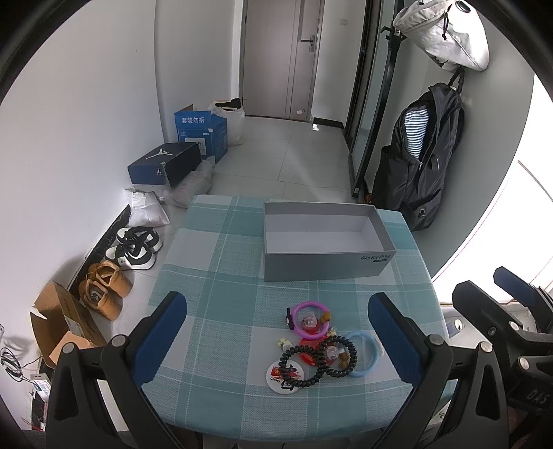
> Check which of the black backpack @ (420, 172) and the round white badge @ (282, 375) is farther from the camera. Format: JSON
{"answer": "black backpack"}
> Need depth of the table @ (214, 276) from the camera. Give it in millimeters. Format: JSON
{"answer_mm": 289}
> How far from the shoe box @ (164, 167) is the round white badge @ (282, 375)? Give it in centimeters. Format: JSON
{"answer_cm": 92.4}
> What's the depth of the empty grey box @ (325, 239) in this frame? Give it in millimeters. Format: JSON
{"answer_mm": 346}
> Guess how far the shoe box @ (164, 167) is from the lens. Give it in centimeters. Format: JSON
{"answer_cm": 82.3}
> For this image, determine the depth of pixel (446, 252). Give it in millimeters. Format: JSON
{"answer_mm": 432}
